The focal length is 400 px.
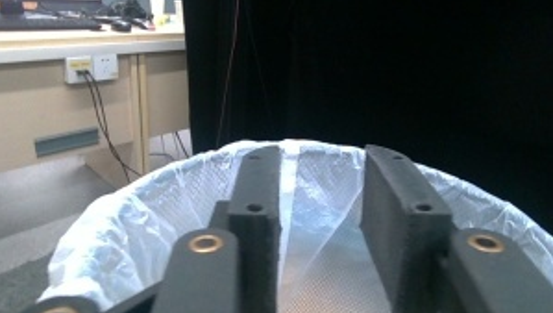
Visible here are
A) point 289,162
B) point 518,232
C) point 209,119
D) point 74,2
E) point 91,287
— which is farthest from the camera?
point 74,2

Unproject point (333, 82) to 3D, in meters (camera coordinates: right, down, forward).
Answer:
(0.184, -0.237, 1.289)

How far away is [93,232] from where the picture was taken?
0.174 m

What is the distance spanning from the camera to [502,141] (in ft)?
3.195

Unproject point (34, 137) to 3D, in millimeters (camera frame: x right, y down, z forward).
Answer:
(-795, -61, 1321)

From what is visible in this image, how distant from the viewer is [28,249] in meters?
1.424

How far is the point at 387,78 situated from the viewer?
1.150 m

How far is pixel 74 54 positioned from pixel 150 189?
4.194 ft

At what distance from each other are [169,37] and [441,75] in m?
0.996

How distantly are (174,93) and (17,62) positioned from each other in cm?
57.0

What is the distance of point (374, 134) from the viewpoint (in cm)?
123.0

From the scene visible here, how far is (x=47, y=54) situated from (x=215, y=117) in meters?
0.563

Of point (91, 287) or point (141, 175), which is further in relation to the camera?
point (141, 175)

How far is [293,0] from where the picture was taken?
4.352 feet

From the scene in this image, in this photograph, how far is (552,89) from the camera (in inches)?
34.48

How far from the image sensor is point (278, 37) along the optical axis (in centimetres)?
138.1

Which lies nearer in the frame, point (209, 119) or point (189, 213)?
point (189, 213)

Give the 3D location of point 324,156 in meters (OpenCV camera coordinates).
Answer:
(0.034, 0.000, 0.288)

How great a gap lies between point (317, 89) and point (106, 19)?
2.875 ft

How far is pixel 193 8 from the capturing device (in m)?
1.248

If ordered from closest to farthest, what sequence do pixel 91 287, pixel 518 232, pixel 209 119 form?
1. pixel 91 287
2. pixel 518 232
3. pixel 209 119

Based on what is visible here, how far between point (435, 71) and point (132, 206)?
1.007 m

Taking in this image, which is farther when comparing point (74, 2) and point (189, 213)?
point (74, 2)
